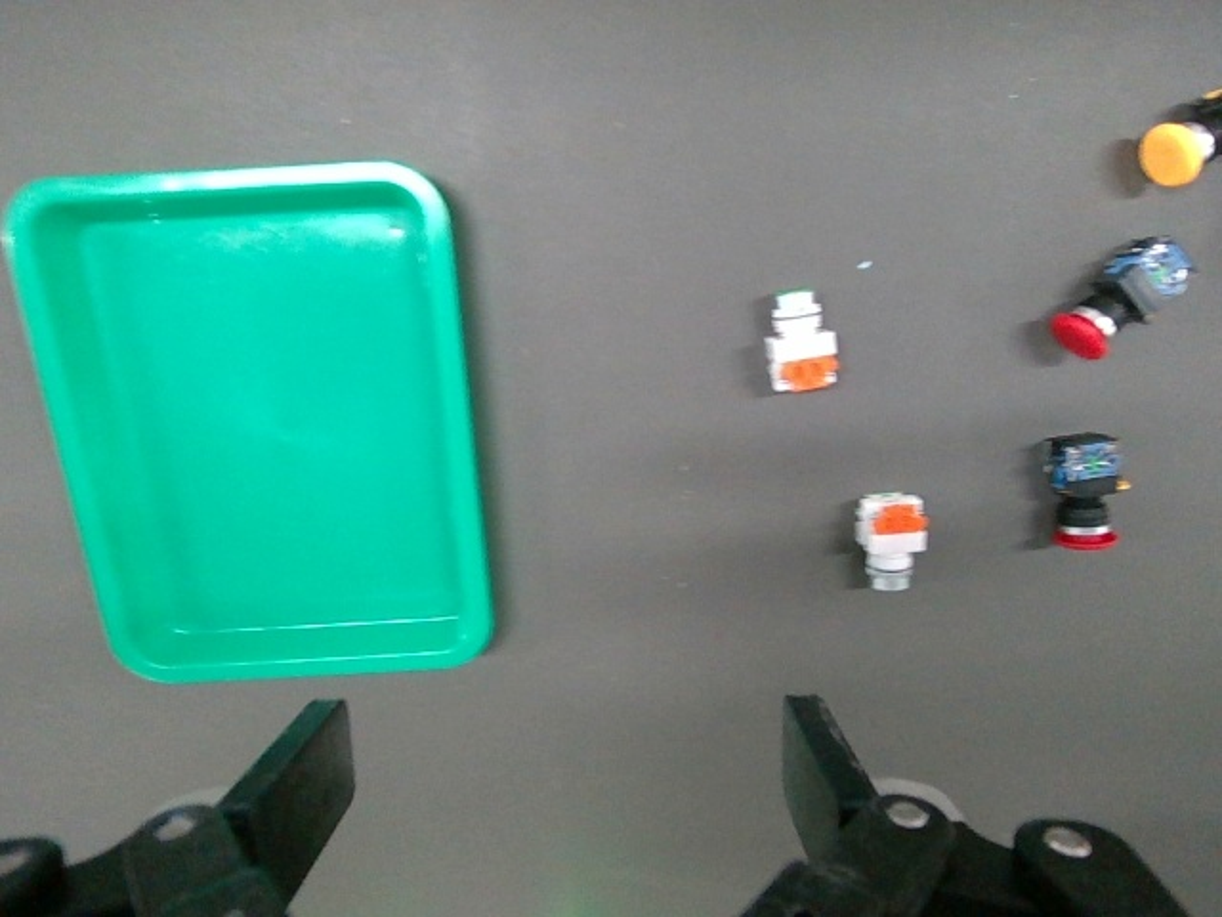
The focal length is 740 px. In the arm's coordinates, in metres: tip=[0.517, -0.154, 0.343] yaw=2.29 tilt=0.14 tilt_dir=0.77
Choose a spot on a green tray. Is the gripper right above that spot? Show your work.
Green tray: pixel (243, 333)
Going straight down, the gripper lands at: (597, 444)
Gap right in the picture ~ -0.229 m
Gap up in the picture ~ 0.078 m
Picture right, in the arm's axes = (cos(yaw), sin(yaw)) = (cos(2.29), sin(2.29)) = (-0.659, 0.752)
Picture up, in the arm's axes = (-sin(yaw), cos(yaw)) = (-0.752, -0.659)
Move = gap right * picture right + gap up * picture up = -0.229 * (-0.659, 0.752) + 0.078 * (-0.752, -0.659) = (0.092, -0.224) m
Target = tip + move = (0.517, -0.154) + (0.092, -0.224) = (0.609, -0.378) m
Distance to move = sqrt(0.092**2 + (-0.224)**2) = 0.242 m
Lined up (within 0.02 m)? 0.242 >= 0.02, so no
